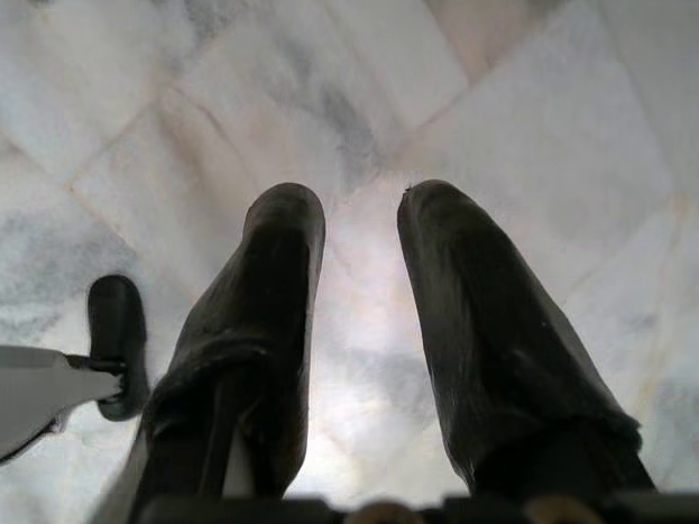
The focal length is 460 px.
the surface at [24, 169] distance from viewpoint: 60 cm
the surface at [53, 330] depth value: 61 cm
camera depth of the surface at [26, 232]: 60 cm
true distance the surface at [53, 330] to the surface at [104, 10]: 44 cm
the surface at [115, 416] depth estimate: 61 cm
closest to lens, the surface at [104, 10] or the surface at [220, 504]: the surface at [220, 504]
